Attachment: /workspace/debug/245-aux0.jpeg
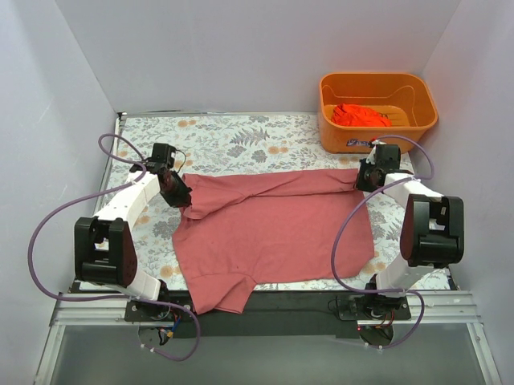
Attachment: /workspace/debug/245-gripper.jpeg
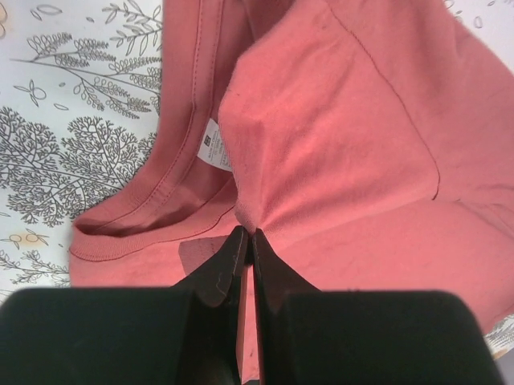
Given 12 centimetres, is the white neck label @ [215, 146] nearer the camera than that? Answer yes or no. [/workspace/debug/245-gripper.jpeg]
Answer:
No.
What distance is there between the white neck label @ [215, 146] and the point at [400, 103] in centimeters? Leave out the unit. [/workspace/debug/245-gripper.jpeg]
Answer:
12.6
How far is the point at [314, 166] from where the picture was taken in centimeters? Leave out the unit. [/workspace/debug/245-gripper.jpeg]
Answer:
20.3
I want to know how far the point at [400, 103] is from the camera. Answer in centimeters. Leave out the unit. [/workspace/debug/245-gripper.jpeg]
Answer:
20.8
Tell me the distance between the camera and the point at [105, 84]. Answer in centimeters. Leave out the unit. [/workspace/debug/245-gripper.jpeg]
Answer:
16.1
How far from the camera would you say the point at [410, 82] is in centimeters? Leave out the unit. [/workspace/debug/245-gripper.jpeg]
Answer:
20.0
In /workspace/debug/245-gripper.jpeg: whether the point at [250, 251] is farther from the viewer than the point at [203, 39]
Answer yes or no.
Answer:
No.
